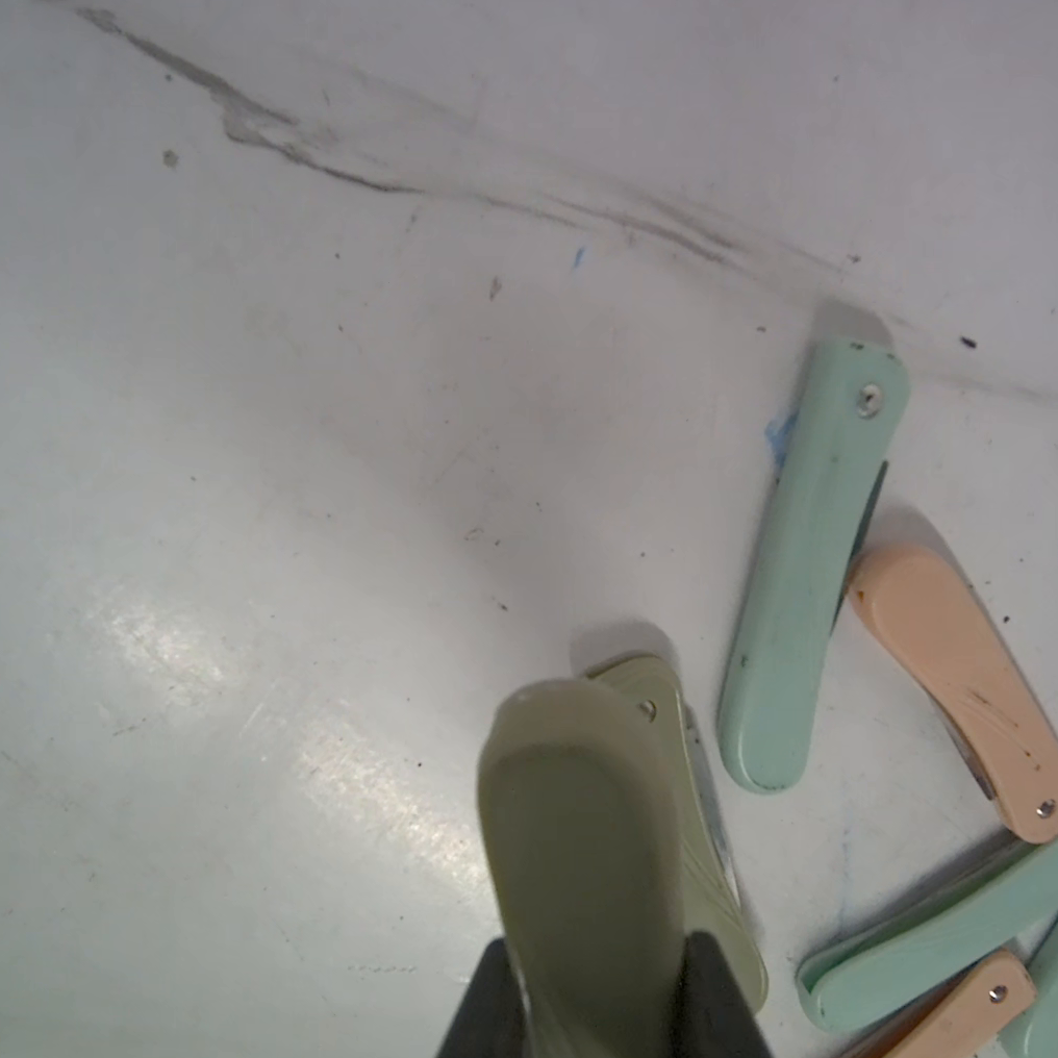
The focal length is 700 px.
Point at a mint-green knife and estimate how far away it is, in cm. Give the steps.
Position in the image: (858, 385)
Opposite edges: (756, 551), (845, 576)
Span in the image = sqrt((845 - 756)**2 + (576 - 551)**2) = 92 px
Physical span ~ 2.0 cm
Depth = focal length * physical span / span in the image = 700 * 2.0 / 92 = 15.2 cm
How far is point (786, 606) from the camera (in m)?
0.153
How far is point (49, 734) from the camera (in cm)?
13.4
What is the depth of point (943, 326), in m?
0.155
